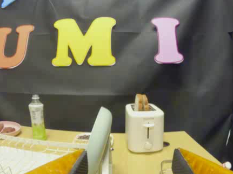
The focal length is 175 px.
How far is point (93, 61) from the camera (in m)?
0.914
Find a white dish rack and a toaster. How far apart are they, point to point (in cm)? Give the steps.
White dish rack: at (14, 157), depth ≈ 37.9 cm
Toaster: at (144, 127), depth ≈ 54.5 cm
Difference across the image ≈ 39.8 cm
Depth difference = 54.5 - 37.9 = 16.6 cm
Straight-line distance = sqrt(difference across the image^2 + depth difference^2) = sqrt(39.8^2 + 16.6^2) = 43.1 cm
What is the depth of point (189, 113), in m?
0.948
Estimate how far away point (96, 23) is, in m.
0.925
